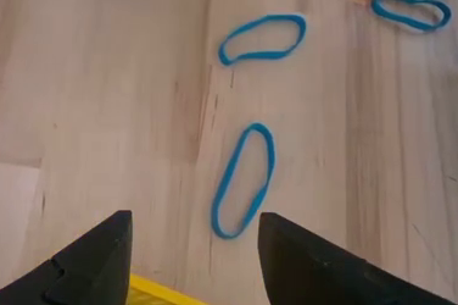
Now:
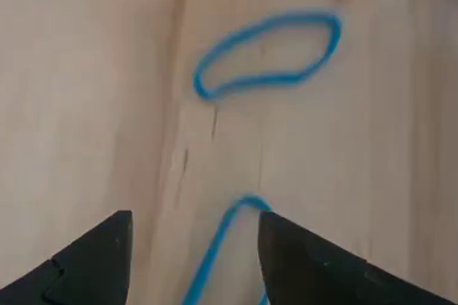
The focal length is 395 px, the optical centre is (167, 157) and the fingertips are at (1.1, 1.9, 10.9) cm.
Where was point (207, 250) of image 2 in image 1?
[232, 154]
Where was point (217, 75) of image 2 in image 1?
[233, 50]
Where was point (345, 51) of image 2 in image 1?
[308, 41]
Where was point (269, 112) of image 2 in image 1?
[264, 75]
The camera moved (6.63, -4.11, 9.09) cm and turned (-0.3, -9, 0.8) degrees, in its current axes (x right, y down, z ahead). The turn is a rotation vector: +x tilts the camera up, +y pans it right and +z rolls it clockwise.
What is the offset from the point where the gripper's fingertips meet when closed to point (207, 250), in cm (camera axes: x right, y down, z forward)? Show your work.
Match in image 1: (232, 154)
Lens distortion: small
With the camera's turn undone = (232, 154) rotated by (0.3, 9, -0.8) degrees = (298, 150)
Shift in y = 150 − 250 = -100 px
Pixels from centre = 150 − 157 = -7 px
Depth = (focal length × move down − pixels from centre × move ahead) / shift = (395 × (-4.11) − (-7) × 9.09) / (-100) = (-1623.45 − (-63.63)) / (-100) = -1559.82 / (-100) = 15.6 cm
Right of the camera = (x − centre x) × depth / focal length = (207 − 167) × 15.6 / 395 = 1.6 cm
Down from the camera = (y − centre y) × depth / focal length = (250 − 157) × 15.6 / 395 = 3.7 cm
From the fingertips = (right, down, depth) − fingertips = (1.6, 3.7, 15.6) − (1.1, 1.9, 10.9) = (0.5, 1.8, 4.7) cm
Would the fingertips close on that exact spot? no
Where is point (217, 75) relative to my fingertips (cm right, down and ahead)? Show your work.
Match in image 1: (233, 50)
Lens distortion: small
With the camera's turn undone = (233, 50) rotated by (0.3, 9, -0.8) degrees = (298, 42)
Shift in x = 298 − 217 = 81 px
Pixels from centre = 298 − 167 = 131 px
Depth = (focal length × move right − pixels from centre × move ahead) / shift = (395 × 6.63 − 131 × 9.09) / 81 = (2618.85 − 1190.79) / 81 = 1428.06 / 81 = 17.6 cm
Right of the camera = (x − centre x) × depth / focal length = (217 − 167) × 17.6 / 395 = 2.2 cm
Down from the camera = (y − centre y) × depth / focal length = (75 − 157) × 17.6 / 395 = -3.7 cm
From the fingertips = (right, down, depth) − fingertips = (2.2, -3.7, 17.6) − (1.1, 1.9, 10.9) = (1.1, -5.6, 6.7) cm
Would the fingertips close on that exact spot? no
